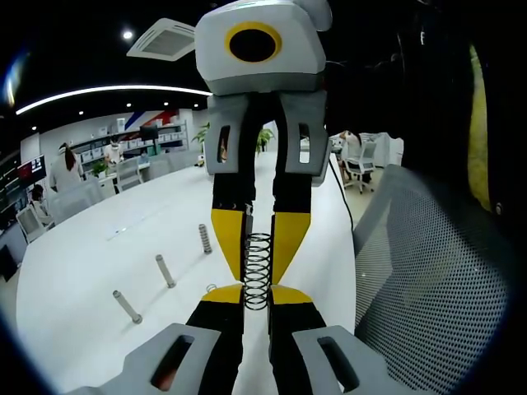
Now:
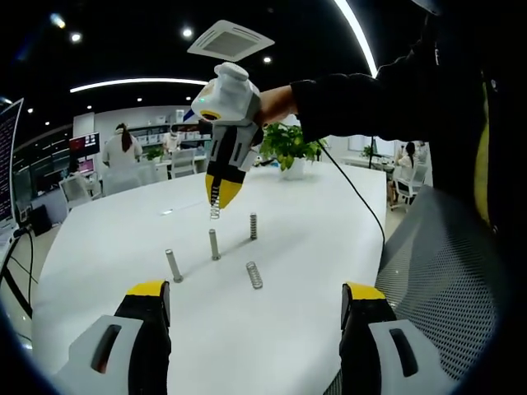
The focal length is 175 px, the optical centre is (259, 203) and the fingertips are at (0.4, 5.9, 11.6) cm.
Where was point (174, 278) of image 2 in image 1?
[133, 320]
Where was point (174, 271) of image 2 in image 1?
[130, 311]
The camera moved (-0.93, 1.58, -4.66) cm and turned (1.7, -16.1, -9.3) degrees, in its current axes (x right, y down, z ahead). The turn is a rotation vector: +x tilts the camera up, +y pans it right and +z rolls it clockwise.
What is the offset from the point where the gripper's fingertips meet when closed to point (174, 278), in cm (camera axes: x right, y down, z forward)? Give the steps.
In image 1: (133, 320)
Lens distortion: too large to triangulate
Depth ≈ 23.9 cm
Right of the camera ≈ -13.8 cm
Down from the camera ≈ 12.0 cm
Offset = (right, down, depth) − fingertips = (-13.8, 12.0, 23.9) − (0.4, 5.9, 11.6) = (-14.2, 6.1, 12.3) cm
If I closed now, would that point be between the fingertips? no
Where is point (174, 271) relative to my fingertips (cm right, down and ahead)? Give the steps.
In image 1: (130, 311)
Lens distortion: too large to triangulate
Depth ≈ 23.3 cm
Right of the camera ≈ -13.1 cm
Down from the camera ≈ 10.4 cm
Offset = (right, down, depth) − fingertips = (-13.1, 10.4, 23.3) − (0.4, 5.9, 11.6) = (-13.5, 4.5, 11.7) cm
If I closed now, would that point be between the fingertips? no
